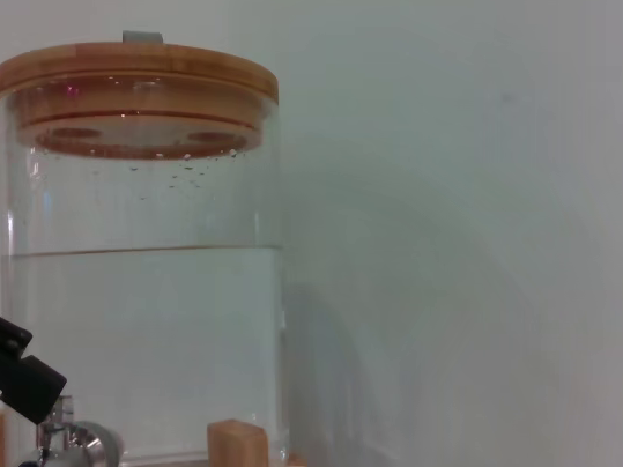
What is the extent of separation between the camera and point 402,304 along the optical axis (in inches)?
17.83

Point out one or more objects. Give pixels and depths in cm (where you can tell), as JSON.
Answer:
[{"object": "glass water dispenser", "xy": [141, 287]}, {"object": "wooden lid", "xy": [136, 74], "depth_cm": 33.3}, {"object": "chrome faucet", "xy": [66, 459], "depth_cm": 30.7}]

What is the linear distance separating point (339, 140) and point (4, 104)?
21.0 cm

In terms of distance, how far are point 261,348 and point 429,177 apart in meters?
0.159

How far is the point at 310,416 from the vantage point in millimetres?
497

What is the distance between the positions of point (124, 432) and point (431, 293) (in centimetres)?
20.4

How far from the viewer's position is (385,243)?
460mm

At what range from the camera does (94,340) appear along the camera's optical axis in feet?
1.088

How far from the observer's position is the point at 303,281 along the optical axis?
1.636ft

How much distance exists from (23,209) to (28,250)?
21 millimetres

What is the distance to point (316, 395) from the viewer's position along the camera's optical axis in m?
0.493

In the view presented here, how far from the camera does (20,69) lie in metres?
0.346

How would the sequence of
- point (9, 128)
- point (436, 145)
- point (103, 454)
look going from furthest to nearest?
point (436, 145) → point (9, 128) → point (103, 454)

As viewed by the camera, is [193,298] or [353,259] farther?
[353,259]

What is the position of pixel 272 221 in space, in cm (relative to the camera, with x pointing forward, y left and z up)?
(39.4, 2.2, 0.7)

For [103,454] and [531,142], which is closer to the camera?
[103,454]

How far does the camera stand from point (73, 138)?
13.47 inches

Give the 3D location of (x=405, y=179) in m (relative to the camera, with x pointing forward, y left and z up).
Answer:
(0.451, -0.061, 0.035)
